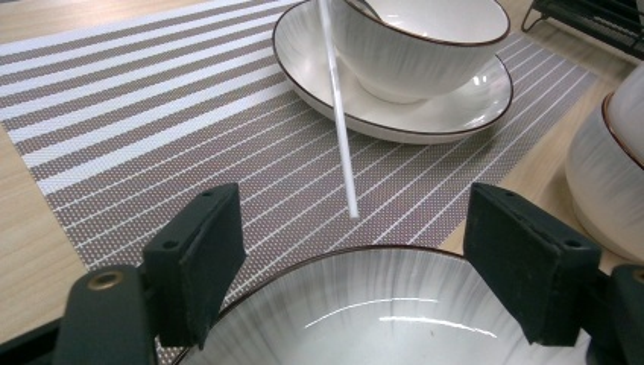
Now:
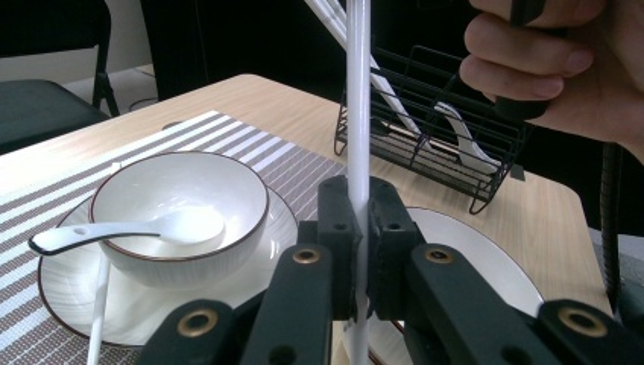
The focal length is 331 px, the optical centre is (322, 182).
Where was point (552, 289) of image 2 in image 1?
out of view
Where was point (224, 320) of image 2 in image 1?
on the gripper
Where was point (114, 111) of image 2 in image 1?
out of view
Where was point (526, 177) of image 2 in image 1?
out of view
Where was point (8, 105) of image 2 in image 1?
out of view
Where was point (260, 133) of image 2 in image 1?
out of view
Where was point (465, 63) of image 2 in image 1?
out of view
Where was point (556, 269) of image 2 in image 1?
out of view
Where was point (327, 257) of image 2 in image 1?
on the gripper
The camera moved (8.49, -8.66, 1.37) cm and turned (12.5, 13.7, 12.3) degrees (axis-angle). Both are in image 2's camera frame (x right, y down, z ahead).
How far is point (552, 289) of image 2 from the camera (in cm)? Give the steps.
Same point in image 1: out of view, so can't triangulate
Depth by eye ≈ 32.0 cm
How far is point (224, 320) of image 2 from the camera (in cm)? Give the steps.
Same point in image 1: it moves with the camera, so can't triangulate
Depth by eye ≈ 5.7 cm
